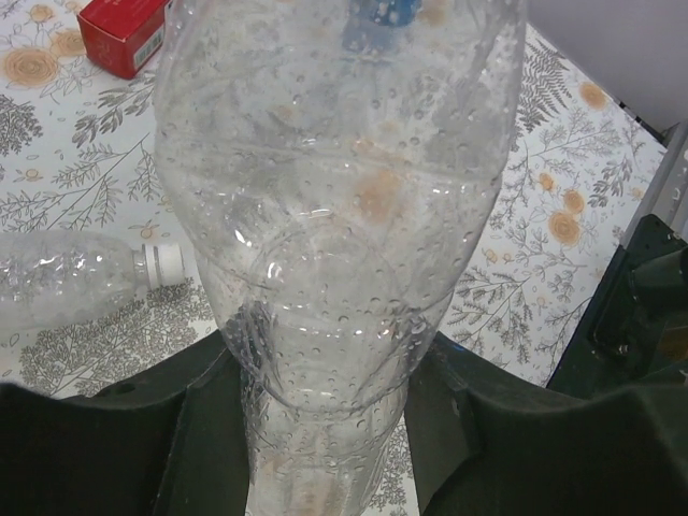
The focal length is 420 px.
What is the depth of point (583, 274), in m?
0.442
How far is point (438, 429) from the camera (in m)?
0.083
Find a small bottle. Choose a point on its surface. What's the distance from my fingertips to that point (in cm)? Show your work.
Where the fingertips would meet: pixel (331, 313), depth ≈ 14.9 cm
Small bottle: pixel (62, 278), depth ≈ 26.0 cm
Ahead = object depth - fingertip depth = 26.0 - 14.9 = 11.1 cm
Right of the fingertips ≈ -16.8 cm
Down from the fingertips ≈ -0.7 cm
Total distance = √(ahead² + right² + down²) = √(11.1² + (-16.8)² + (-0.7)²) = 20.1 cm
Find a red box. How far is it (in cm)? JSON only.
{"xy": [123, 31], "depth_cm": 32.8}
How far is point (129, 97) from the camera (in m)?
0.363
